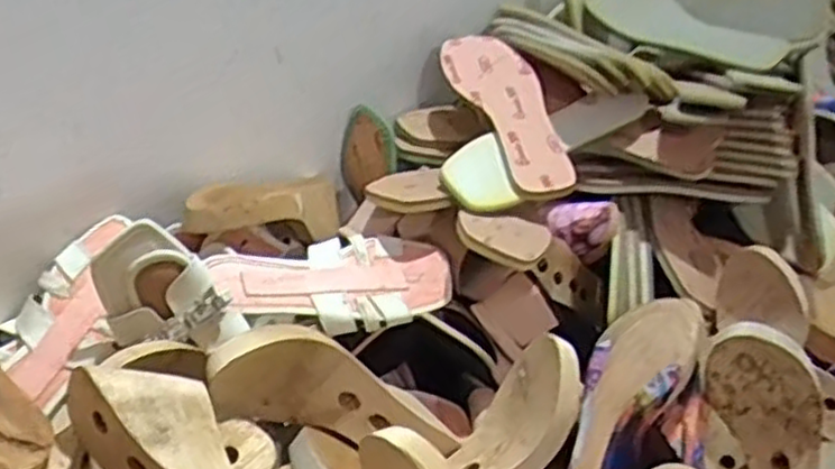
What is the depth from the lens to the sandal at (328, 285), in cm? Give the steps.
Opposite edges: (223, 295), (450, 263)
True span across the line of sight ≈ 20.9 cm
Apparent span = √((450 − 223)² + (295 − 263)²) = 229 px
Focal length ≈ 830 px
Depth = focal length × true span / apparent span = 830 × 20.9 / 229 = 75.8 cm
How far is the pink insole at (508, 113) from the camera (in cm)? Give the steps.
Opposite edges: (462, 36), (566, 194)
True span across the line of sight ≈ 19.0 cm
Apparent span = √((566 − 462)² + (194 − 36)²) = 189 px
Depth = focal length × true span / apparent span = 830 × 19.0 / 189 = 83.4 cm
